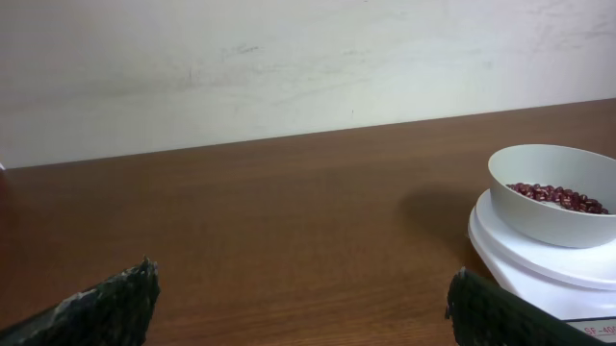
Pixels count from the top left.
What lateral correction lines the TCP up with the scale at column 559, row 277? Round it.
20 cm right
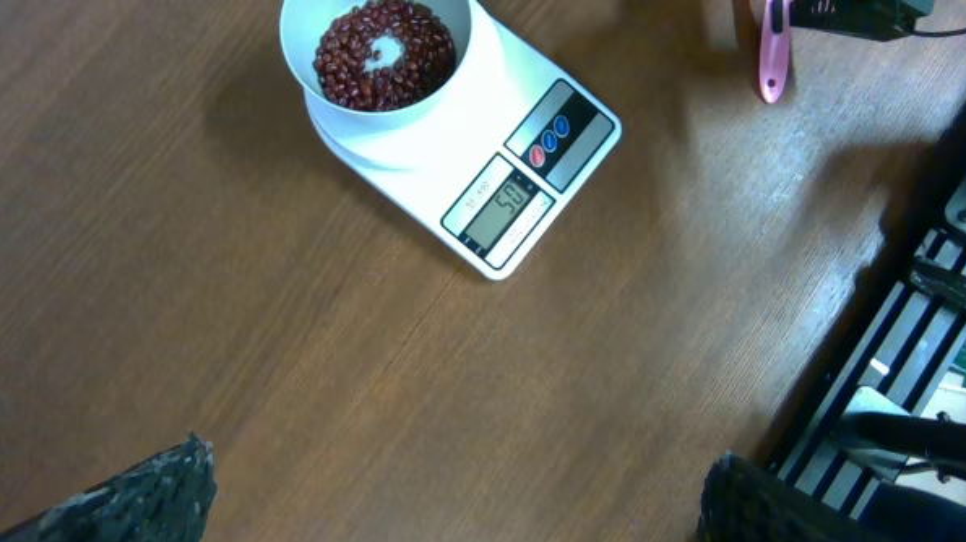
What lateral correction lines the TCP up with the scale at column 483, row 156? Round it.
1 cm right
